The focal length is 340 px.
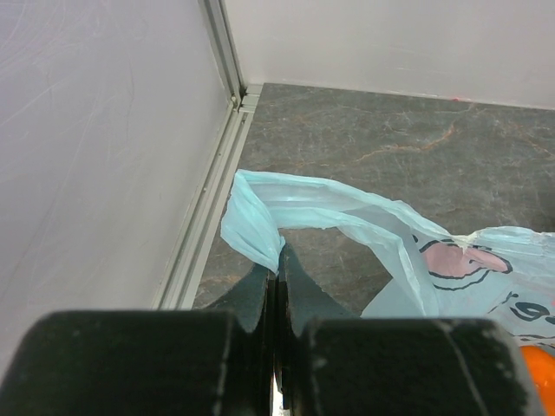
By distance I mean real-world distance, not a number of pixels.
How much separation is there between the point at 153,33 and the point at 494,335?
48.0 centimetres

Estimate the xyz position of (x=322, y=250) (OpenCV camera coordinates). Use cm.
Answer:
(5.7, 5.9, 48.6)

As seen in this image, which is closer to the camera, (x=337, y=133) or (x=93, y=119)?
(x=93, y=119)

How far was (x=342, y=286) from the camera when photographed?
0.460m

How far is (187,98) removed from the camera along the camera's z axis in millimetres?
524

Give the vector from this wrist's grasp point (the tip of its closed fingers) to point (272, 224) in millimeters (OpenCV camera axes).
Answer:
(-2, -12, -16)

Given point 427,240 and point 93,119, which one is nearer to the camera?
point 427,240

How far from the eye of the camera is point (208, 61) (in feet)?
1.858

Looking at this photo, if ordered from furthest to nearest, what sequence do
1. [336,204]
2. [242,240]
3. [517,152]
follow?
[517,152] > [336,204] > [242,240]

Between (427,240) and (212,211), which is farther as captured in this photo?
(212,211)

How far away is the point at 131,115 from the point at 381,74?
0.414 m

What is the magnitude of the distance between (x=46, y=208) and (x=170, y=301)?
0.790ft

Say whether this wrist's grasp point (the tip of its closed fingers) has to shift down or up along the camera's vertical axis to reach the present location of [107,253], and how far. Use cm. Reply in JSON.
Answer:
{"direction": "down", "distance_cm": 3.4}

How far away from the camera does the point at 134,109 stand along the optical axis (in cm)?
40.6

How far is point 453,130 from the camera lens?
0.559 meters

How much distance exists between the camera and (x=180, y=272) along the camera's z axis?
0.517 m

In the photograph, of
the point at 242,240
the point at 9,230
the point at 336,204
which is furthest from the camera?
the point at 9,230

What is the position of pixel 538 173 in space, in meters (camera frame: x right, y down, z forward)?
(0.391, -0.054, 0.512)

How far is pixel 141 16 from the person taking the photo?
0.388 m

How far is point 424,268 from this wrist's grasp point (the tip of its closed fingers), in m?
0.092

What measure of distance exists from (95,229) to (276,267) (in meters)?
0.330

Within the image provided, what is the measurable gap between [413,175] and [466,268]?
0.371 metres

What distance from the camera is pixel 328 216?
0.546ft

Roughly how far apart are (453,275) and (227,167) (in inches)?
17.35

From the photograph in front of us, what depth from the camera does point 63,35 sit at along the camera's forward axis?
293 mm

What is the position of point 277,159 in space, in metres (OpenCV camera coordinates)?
(-0.008, -0.081, 0.563)

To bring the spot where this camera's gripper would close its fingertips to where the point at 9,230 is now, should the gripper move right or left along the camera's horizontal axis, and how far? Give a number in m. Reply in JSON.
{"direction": "left", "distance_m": 0.222}
